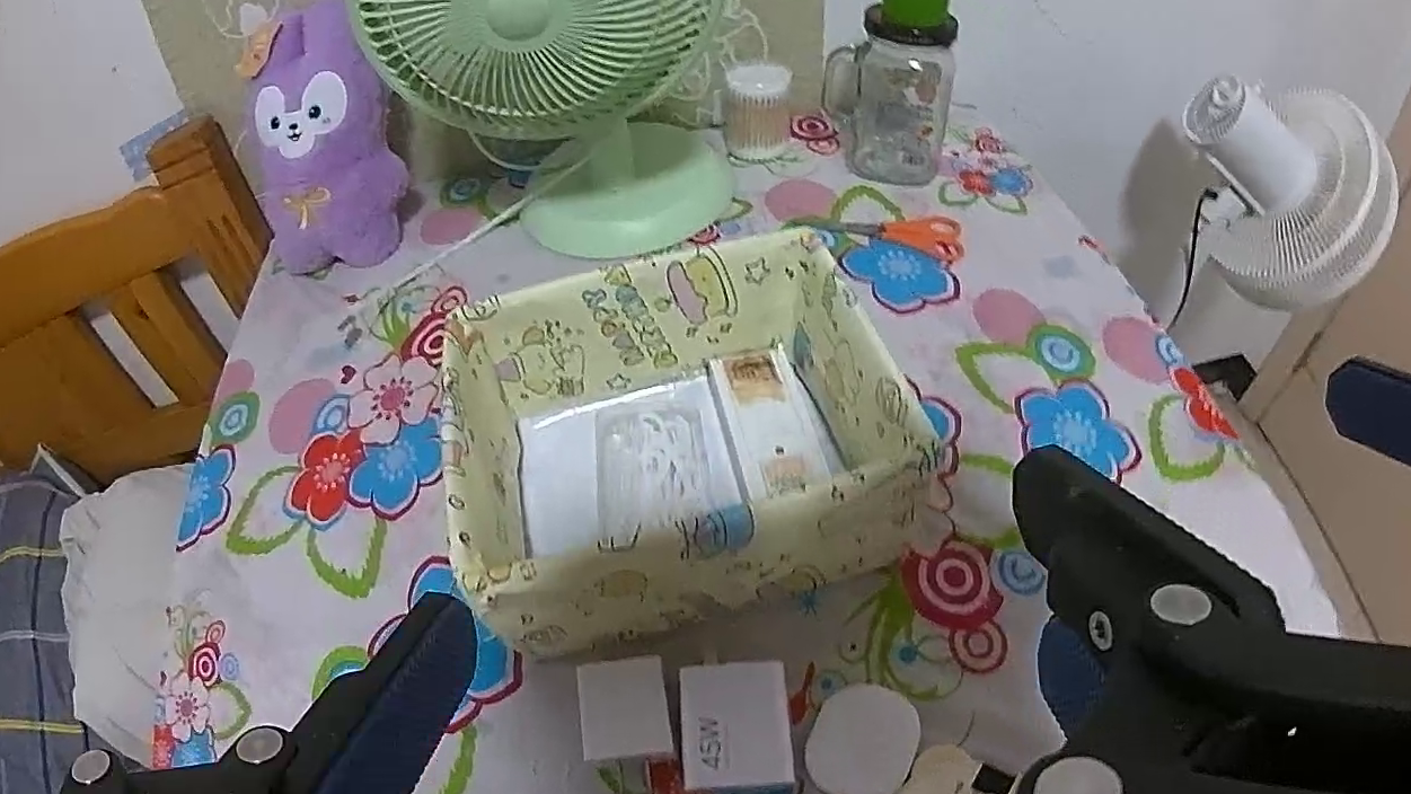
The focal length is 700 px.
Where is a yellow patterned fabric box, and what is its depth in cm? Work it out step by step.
Location: (698, 574)
Edges: (447, 505), (899, 370)
Apparent size = √((899 − 447)² + (505 − 370)²) = 472 px
Physical size ≈ 19.6 cm
Distance from the camera = focal length × physical size / apparent size = 700 × 19.6 / 472 = 29.1 cm
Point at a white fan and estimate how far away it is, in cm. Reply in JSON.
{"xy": [1297, 190], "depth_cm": 56.7}
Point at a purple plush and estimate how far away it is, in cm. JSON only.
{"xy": [323, 134], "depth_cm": 42.5}
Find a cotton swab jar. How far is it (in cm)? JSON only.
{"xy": [759, 111], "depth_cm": 53.0}
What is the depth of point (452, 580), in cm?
33.7
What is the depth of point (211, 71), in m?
0.413
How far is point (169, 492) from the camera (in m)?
0.436
